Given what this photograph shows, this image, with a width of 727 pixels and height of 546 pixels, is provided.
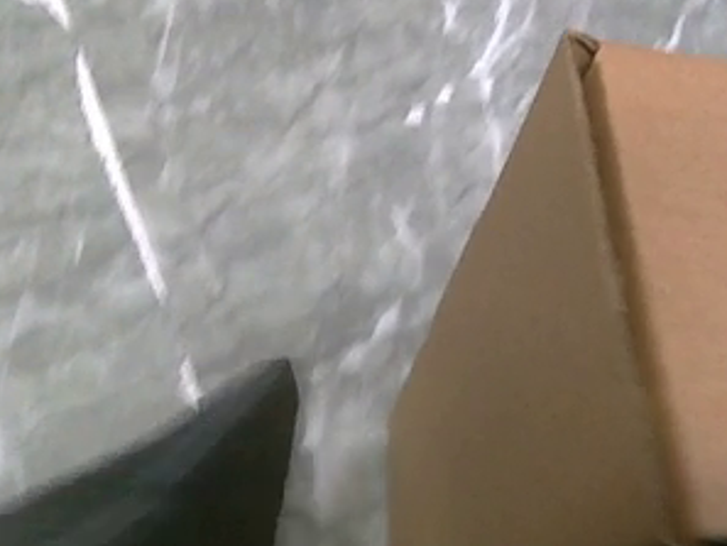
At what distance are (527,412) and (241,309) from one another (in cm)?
9.0

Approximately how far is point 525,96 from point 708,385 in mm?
158

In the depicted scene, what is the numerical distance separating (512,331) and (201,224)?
0.10m

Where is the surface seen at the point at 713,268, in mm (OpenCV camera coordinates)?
(37, -1, 98)

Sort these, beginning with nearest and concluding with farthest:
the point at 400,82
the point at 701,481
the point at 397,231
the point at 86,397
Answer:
the point at 701,481 < the point at 86,397 < the point at 397,231 < the point at 400,82

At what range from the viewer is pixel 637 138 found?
107 mm

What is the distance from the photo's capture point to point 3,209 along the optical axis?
0.651 feet

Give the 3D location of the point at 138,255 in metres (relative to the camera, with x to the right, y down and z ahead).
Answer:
(-0.044, -0.003, 0.198)

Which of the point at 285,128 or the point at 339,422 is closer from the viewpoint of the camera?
the point at 339,422

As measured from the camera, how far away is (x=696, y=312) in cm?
9.5

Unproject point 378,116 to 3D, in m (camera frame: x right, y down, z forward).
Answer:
(0.004, -0.037, 0.226)

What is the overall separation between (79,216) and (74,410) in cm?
4.1

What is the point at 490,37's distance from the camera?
24.6 centimetres

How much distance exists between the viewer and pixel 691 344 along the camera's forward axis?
0.09 metres

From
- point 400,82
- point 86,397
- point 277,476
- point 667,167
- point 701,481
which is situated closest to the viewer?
point 701,481

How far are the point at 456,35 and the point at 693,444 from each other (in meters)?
0.18

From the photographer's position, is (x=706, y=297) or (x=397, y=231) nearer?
(x=706, y=297)

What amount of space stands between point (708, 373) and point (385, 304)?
0.376 feet

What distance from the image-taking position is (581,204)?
107 millimetres

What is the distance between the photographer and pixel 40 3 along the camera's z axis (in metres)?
0.23

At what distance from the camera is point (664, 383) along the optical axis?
0.09 metres

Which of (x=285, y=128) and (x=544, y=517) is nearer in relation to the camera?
(x=544, y=517)

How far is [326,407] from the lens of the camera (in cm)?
18.8
